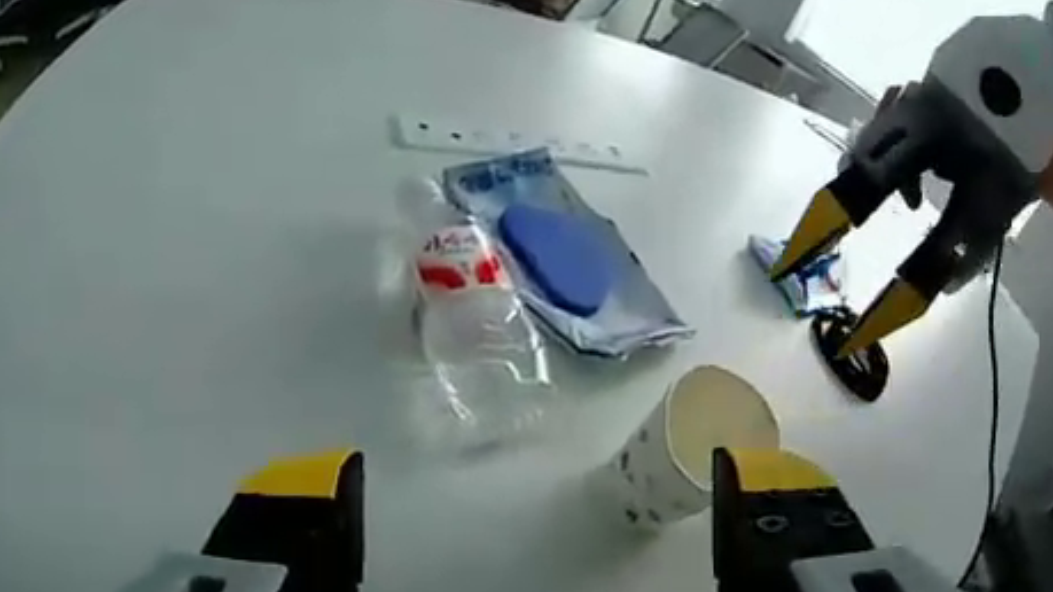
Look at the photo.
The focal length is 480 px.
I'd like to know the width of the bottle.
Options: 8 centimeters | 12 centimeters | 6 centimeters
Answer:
6 centimeters
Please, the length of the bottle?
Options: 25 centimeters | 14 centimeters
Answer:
14 centimeters
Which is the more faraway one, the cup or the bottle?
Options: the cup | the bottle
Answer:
the bottle
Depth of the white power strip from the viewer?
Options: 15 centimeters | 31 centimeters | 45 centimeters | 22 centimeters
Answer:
45 centimeters
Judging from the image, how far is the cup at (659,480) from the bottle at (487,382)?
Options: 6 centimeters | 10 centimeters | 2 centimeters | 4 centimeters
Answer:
10 centimeters
